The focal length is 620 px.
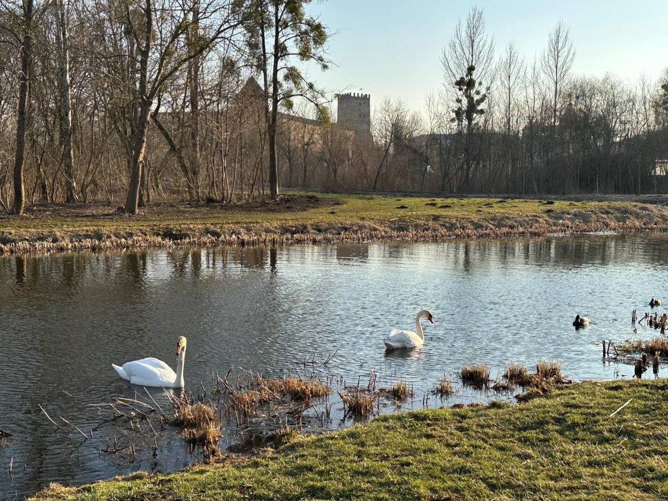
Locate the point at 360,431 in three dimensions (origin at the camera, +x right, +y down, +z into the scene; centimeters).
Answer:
(29, 196, 677)

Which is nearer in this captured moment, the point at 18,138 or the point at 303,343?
the point at 303,343

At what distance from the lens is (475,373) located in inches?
362

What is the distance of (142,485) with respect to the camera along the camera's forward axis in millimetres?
5586

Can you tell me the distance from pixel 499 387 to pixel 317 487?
4483mm

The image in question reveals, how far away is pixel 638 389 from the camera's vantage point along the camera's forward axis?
25.3ft

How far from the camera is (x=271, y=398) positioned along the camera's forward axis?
8.59m

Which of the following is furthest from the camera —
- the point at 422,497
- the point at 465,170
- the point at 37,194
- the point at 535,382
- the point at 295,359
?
the point at 465,170

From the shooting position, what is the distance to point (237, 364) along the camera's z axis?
399 inches

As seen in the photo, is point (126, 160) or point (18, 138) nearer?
point (18, 138)

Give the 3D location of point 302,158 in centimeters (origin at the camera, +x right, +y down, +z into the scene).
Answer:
(-360, -1054, 7138)

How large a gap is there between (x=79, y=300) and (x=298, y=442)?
10.0 meters

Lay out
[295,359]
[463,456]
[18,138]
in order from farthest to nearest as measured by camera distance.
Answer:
[18,138]
[295,359]
[463,456]

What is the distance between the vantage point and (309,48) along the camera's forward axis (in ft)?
117

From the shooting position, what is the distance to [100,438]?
23.9 feet

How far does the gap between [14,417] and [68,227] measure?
17.9m

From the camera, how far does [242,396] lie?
8.22 metres

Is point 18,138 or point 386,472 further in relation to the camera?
point 18,138

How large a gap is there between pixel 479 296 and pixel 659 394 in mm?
8677

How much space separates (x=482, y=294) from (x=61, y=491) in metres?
12.4

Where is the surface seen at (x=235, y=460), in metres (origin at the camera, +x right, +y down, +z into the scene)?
(-1.02, 2.18, 6.46)

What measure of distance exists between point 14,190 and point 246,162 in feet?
70.8

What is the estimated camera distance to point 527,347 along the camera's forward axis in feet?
36.5
